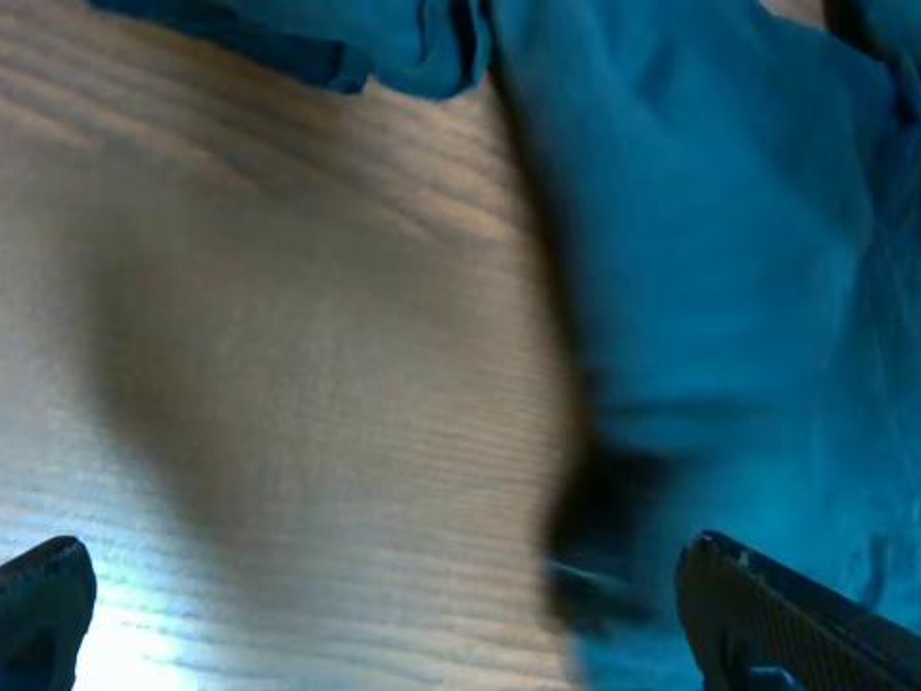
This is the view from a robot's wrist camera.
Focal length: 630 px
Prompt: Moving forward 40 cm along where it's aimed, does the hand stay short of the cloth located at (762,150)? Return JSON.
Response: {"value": false}

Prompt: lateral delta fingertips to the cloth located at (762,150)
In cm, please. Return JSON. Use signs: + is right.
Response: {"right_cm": 19.5}

